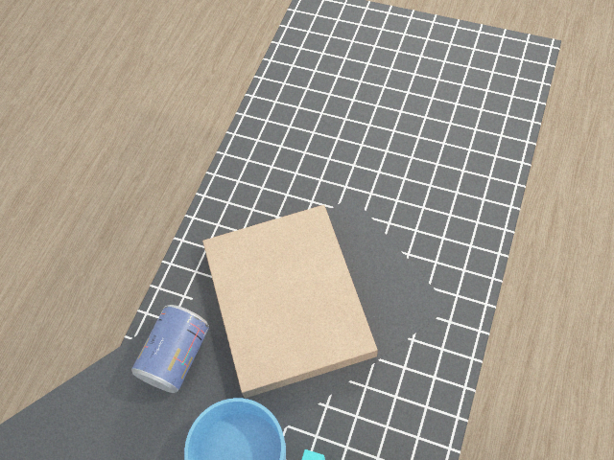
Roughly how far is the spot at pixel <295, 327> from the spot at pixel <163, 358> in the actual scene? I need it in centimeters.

19

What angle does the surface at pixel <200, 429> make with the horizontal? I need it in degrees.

86

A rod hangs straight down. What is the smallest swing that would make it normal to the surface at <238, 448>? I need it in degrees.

0

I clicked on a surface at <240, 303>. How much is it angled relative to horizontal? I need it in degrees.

0

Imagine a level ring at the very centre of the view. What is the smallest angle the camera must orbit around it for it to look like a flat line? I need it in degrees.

62

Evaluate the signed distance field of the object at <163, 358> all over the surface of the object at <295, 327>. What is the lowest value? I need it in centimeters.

2

